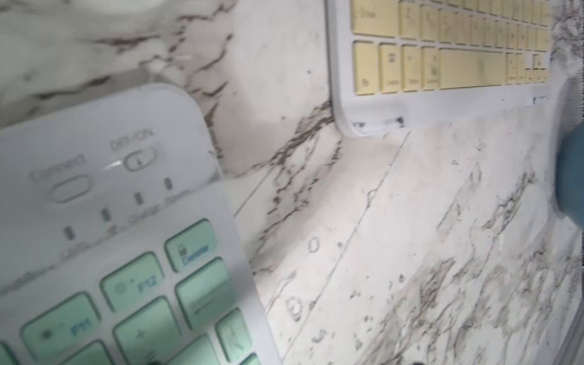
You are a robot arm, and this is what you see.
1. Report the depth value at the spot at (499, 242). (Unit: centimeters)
24.4 centimetres
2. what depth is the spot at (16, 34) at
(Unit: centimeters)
6.4 centimetres
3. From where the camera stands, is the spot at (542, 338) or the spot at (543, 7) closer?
The spot at (543, 7)
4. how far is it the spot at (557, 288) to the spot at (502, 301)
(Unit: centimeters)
13.3 centimetres
